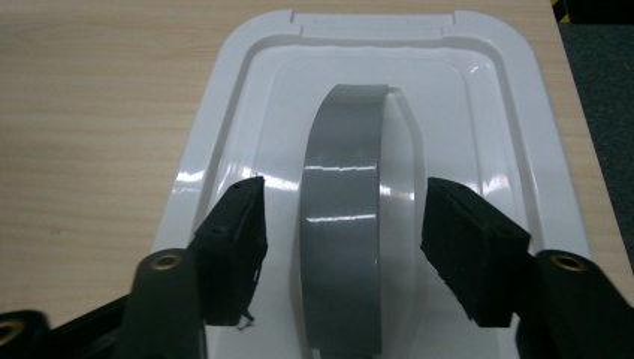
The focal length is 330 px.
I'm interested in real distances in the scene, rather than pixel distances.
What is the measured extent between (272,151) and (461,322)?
4.36 inches

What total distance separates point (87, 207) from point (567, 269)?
0.190 m

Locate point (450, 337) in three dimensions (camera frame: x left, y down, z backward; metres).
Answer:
(-0.051, 0.061, -0.124)

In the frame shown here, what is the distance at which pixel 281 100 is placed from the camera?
6.92 inches

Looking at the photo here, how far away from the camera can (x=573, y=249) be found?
12.5 centimetres

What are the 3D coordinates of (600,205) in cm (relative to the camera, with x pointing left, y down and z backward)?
(-12.3, 1.2, -14.0)

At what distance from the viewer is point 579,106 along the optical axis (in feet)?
0.537

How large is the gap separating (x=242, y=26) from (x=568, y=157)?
7.32 inches

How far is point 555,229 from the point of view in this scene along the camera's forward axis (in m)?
0.129

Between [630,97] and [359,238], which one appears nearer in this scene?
[359,238]

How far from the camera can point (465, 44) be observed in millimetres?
177

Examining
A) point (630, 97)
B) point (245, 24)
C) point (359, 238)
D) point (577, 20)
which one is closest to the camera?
point (359, 238)

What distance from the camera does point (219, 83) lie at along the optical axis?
0.582 ft

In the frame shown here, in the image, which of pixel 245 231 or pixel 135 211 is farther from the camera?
pixel 135 211

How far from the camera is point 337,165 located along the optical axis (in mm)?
109

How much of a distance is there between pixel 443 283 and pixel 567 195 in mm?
65

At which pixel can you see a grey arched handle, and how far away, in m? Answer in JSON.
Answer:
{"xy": [344, 202], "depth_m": 0.103}

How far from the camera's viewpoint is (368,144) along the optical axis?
4.40 inches
